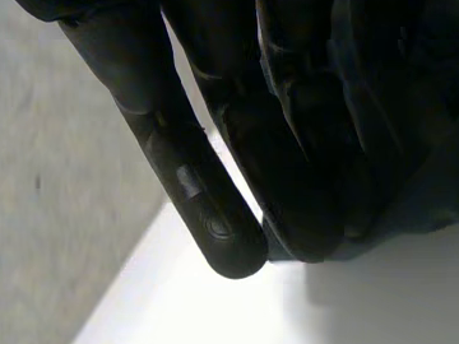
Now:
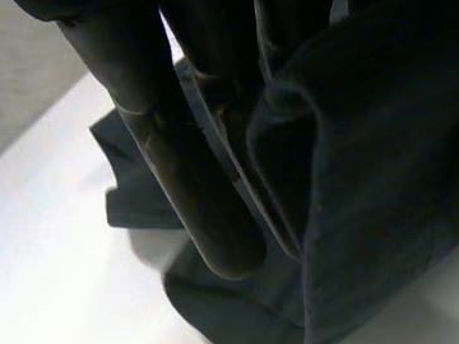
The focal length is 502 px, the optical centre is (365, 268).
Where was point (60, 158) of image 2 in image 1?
[191, 255]
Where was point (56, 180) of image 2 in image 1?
[190, 289]
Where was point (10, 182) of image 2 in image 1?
[133, 303]
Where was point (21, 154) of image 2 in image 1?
[143, 261]
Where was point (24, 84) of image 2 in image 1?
[137, 170]
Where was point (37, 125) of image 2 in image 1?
[159, 218]
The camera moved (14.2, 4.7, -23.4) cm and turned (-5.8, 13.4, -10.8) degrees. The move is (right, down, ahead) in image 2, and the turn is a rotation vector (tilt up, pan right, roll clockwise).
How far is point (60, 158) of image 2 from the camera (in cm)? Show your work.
Match in image 1: (191, 255)
Lens distortion: small
Corrected for the turn = (191, 255) rotated by (5.8, -13.4, 10.8) degrees = (54, 150)
Shift in y = 150 - 158 = -8 px, too small to triangulate
Depth ≈ 56.8 cm
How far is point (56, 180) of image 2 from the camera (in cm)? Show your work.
Match in image 1: (190, 289)
Lens distortion: small
Corrected for the turn = (190, 289) rotated by (5.8, -13.4, 10.8) degrees = (47, 188)
Shift in x = 47 - 56 = -9 px, too small to triangulate
Depth ≈ 54.0 cm
